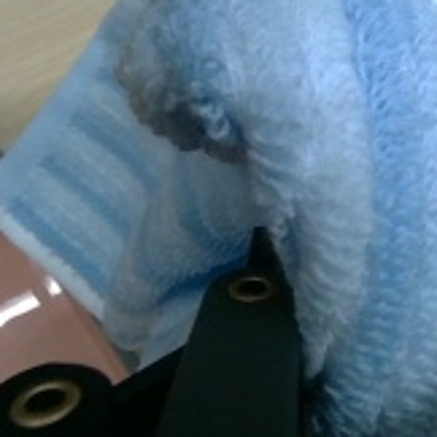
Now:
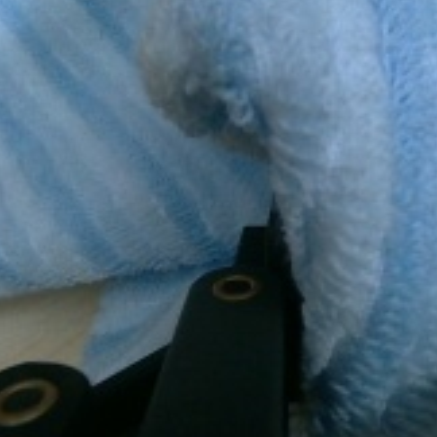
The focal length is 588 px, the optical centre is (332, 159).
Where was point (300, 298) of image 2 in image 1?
on the gripper
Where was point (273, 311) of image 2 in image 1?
on the gripper
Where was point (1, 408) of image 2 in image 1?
on the gripper
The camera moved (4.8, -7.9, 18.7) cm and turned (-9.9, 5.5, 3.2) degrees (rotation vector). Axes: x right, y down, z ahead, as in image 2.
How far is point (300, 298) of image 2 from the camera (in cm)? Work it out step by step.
In image 1: it moves with the camera, so can't triangulate
Estimated depth ~ 7.6 cm
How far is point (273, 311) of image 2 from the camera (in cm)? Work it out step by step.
In image 1: it moves with the camera, so can't triangulate
Estimated depth ~ 7.2 cm
